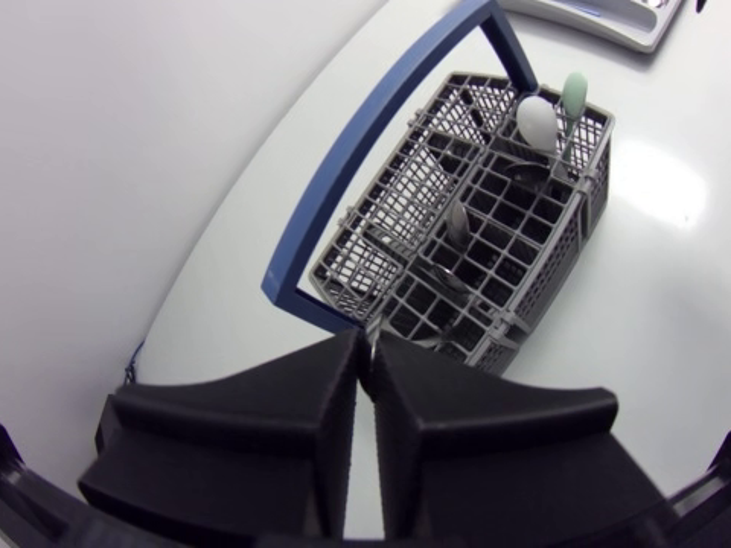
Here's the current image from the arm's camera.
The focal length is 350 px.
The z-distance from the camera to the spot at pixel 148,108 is 0.47 meters.
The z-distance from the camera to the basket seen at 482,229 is 0.21 meters.
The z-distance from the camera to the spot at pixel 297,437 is 0.04 meters.
